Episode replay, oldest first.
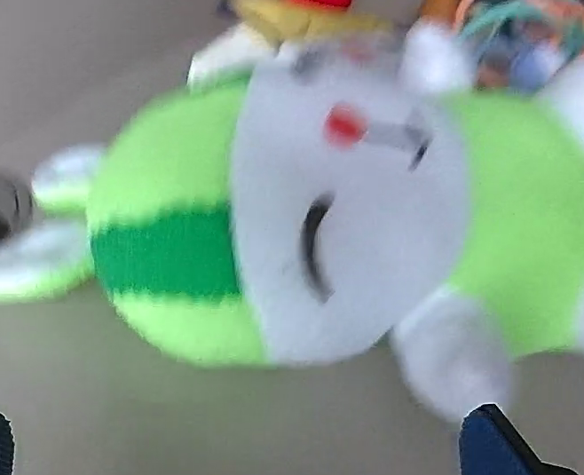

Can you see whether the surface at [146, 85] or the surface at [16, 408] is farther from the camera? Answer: surface at [146, 85]
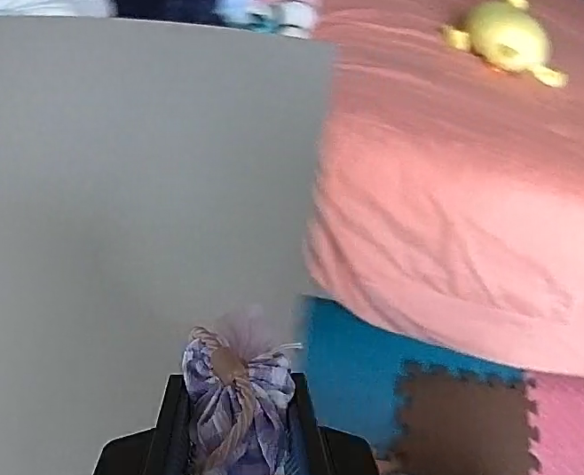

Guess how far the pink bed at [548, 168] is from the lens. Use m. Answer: 0.833
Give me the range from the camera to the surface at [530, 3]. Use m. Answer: 1.406
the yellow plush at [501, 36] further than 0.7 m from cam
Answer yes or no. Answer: Yes.
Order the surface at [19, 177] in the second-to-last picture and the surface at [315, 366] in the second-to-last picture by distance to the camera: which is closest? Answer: surface at [315, 366] in the second-to-last picture
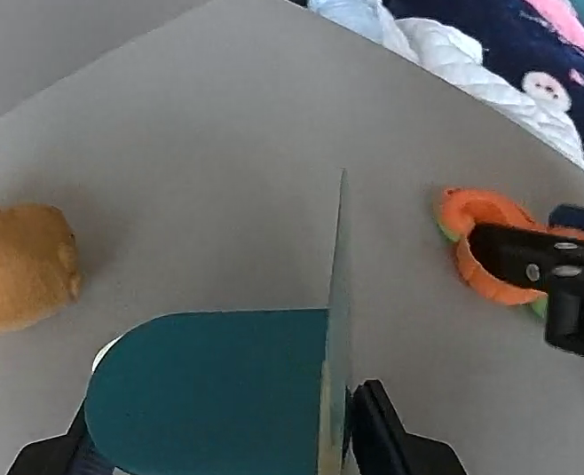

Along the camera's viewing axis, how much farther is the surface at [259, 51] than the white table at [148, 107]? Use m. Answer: 0.049
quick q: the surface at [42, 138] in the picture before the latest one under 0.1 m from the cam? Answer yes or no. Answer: No.
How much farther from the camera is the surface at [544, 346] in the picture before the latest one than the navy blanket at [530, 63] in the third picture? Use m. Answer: 0.572
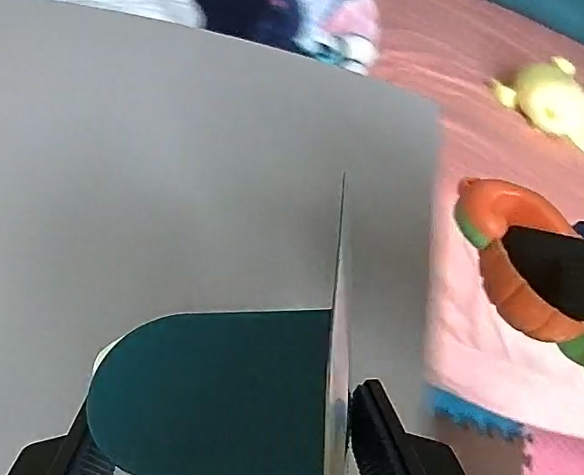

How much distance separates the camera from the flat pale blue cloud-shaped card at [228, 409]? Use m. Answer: 0.090
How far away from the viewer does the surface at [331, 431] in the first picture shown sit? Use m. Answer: 0.160
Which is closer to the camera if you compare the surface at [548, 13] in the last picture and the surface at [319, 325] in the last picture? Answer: surface at [319, 325] in the last picture
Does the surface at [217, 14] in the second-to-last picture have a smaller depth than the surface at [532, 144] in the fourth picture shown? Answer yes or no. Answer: Yes.
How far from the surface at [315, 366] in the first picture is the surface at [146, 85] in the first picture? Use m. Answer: 0.181
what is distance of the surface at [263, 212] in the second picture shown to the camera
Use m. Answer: 0.264
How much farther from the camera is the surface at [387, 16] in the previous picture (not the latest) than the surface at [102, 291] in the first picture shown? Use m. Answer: 0.193
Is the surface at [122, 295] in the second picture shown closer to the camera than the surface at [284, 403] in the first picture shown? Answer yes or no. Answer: No.
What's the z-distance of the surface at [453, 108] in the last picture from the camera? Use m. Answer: 1.002
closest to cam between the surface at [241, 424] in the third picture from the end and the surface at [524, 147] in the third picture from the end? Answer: surface at [241, 424] in the third picture from the end
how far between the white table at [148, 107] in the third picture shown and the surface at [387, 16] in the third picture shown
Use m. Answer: 0.243
